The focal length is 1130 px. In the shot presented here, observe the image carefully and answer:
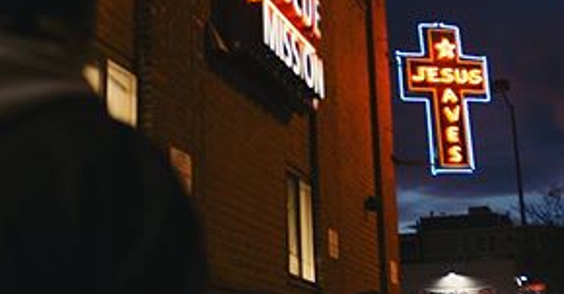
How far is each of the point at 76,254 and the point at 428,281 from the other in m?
26.0

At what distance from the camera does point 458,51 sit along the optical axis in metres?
26.1

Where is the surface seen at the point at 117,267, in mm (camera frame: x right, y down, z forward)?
(-266, 196, 1820)

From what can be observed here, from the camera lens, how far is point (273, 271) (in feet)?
43.7

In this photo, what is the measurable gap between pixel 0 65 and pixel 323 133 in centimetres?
1443

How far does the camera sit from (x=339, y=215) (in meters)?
16.5

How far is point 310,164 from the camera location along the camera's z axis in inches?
619

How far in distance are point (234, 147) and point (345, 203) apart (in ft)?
15.0

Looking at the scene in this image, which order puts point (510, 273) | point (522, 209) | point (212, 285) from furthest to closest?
point (522, 209)
point (510, 273)
point (212, 285)

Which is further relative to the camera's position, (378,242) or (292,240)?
(378,242)

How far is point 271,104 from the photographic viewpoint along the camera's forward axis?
14278mm

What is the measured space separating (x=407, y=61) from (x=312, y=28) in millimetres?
11121

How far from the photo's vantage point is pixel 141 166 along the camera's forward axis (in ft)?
6.32

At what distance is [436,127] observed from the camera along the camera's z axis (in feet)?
82.1

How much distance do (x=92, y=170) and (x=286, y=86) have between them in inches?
479

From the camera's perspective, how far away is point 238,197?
12564mm

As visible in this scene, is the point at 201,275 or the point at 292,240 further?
the point at 292,240

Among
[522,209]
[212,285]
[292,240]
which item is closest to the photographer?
[212,285]

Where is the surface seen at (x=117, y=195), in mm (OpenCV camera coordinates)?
(-273, 81, 1865)

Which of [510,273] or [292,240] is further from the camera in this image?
[510,273]

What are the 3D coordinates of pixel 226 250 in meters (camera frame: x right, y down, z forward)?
(-0.58, 1.08, 11.86)

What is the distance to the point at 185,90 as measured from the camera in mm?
11654

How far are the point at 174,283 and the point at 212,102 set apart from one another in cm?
1061
